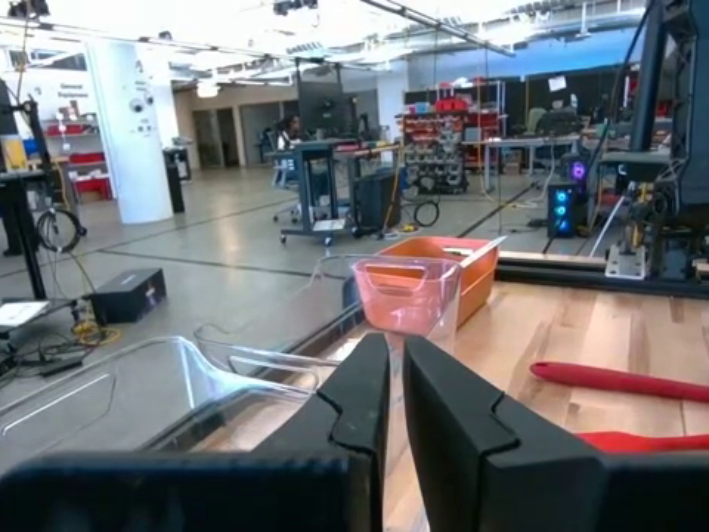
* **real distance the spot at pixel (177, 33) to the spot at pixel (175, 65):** 1.0ft
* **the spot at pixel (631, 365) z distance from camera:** 1.3ft
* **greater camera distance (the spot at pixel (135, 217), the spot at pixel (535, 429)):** the spot at pixel (135, 217)
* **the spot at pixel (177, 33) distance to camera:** 13.4ft
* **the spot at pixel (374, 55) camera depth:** 13.9ft
